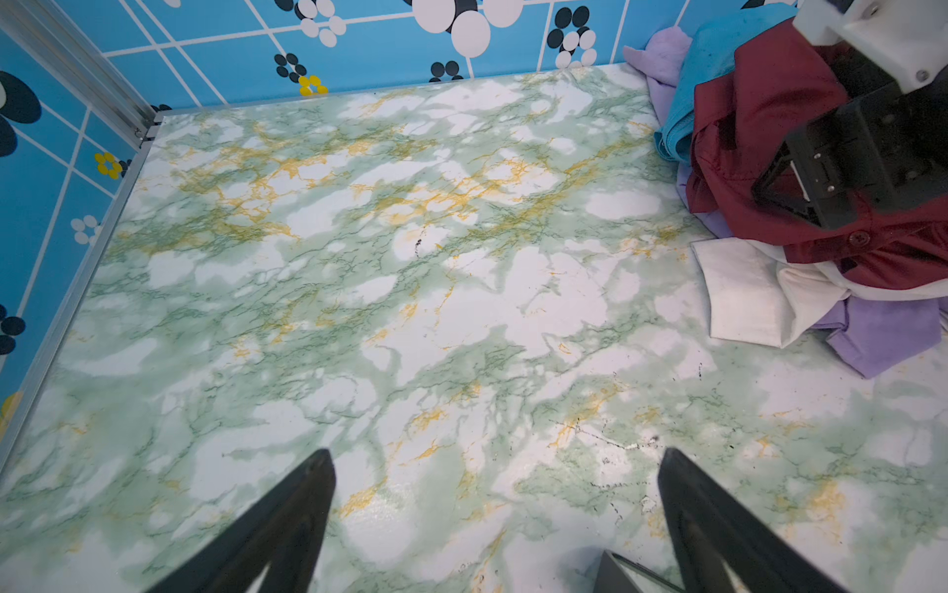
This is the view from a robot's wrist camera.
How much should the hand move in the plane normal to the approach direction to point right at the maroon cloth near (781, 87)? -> 258 millimeters to the right; 96 millimeters up
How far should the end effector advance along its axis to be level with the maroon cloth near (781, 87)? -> 264 millimeters
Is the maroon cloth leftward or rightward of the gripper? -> Right
